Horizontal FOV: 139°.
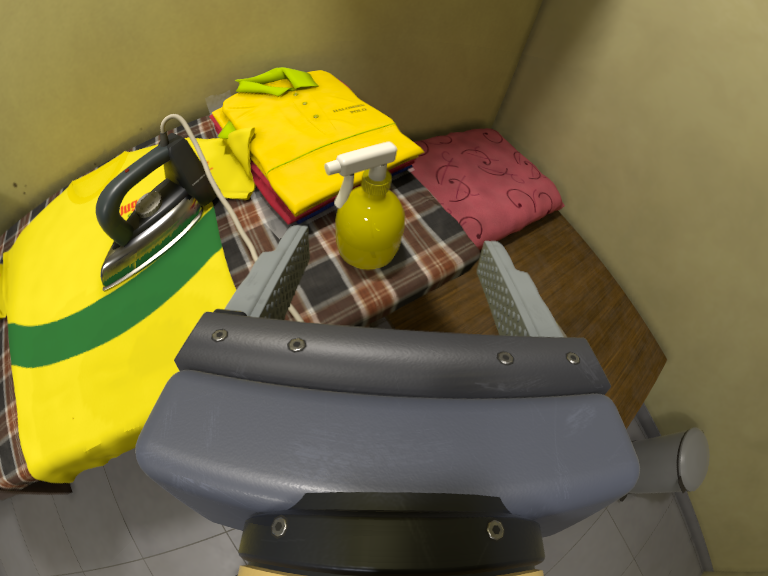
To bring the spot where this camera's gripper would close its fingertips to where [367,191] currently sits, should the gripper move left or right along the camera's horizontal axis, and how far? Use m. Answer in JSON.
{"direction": "left", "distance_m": 0.023}

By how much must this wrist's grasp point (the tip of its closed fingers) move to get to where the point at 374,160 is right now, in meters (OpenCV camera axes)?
(-0.015, -0.100, 0.119)

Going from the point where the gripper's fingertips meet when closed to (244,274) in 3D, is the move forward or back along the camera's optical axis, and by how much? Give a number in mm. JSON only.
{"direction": "forward", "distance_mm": 230}

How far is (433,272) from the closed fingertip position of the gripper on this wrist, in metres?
0.276

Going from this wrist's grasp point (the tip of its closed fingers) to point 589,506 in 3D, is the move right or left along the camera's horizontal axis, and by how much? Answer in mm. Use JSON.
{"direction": "right", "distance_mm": 36}

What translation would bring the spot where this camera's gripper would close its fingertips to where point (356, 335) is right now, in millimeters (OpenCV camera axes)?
(-13, 32, -86)

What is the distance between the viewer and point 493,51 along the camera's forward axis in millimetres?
837

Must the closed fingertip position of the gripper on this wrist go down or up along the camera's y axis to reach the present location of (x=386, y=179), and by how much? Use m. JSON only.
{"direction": "up", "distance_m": 0.092}

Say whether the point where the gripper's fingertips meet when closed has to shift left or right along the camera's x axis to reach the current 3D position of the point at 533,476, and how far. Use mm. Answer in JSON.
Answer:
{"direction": "right", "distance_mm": 21}

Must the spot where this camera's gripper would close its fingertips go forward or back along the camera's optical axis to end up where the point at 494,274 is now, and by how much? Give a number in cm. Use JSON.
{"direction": "back", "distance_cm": 2.3}

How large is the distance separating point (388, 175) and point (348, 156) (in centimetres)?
6.1

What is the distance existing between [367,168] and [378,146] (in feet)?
0.079

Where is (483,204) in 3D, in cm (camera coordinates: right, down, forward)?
(29.4, -24.6, 87.9)

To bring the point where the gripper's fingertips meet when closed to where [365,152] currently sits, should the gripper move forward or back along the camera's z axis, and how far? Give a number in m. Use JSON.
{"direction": "forward", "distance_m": 0.112}

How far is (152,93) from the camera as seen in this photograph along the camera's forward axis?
0.450 metres

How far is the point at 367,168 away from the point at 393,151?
0.100 feet

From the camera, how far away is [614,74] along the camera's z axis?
649mm

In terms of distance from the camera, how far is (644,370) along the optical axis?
2.694 feet

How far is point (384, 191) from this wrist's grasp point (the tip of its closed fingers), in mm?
176

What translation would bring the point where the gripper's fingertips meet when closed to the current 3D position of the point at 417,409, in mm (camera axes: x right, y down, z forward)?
(1, 44, -104)
